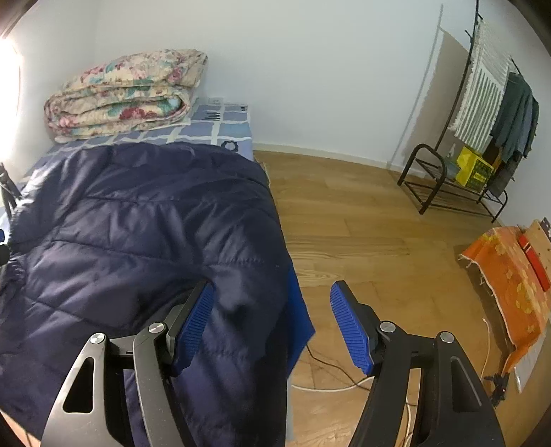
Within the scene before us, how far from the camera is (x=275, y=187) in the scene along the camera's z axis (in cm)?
102.9

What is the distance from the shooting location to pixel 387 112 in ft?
3.994

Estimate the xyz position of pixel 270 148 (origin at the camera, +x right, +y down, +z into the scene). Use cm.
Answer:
(-3.0, -47.7, 132.8)

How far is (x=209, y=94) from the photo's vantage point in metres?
1.025

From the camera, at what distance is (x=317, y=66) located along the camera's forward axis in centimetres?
99.5

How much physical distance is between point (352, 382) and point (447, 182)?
4.233 ft

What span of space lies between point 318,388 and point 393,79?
5.376 ft

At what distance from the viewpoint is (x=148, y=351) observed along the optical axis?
5.1cm

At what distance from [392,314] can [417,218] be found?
0.728m

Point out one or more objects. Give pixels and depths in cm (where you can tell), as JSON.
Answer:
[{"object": "folded floral quilt", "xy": [124, 95], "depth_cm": 51.0}, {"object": "clothes rack", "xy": [467, 78]}, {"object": "jacket", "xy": [135, 233]}]

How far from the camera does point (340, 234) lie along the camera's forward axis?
34.40 inches

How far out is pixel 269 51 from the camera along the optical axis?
909mm

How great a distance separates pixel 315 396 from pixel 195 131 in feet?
3.000

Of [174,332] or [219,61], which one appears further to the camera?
[219,61]

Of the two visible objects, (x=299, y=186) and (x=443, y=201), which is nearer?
(x=299, y=186)

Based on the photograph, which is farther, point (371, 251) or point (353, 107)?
point (353, 107)

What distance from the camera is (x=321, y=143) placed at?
4.424ft

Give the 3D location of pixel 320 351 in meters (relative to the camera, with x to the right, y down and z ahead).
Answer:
(0.125, 0.348, 0.512)
